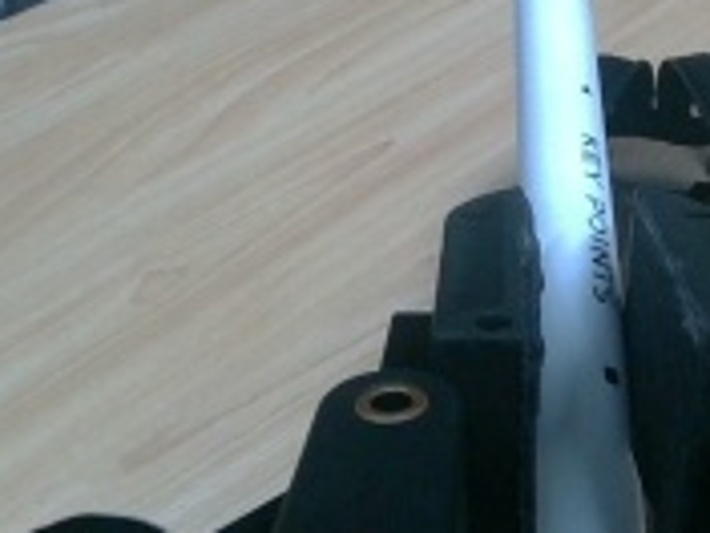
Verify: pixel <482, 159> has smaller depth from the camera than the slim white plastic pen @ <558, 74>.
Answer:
No.
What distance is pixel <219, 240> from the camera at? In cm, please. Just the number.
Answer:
33.2
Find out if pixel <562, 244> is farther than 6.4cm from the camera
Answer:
Yes.
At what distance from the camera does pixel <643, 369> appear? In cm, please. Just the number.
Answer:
9.1
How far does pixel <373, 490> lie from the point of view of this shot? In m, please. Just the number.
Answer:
0.065
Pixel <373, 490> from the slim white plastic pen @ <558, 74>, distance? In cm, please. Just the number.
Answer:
9.7
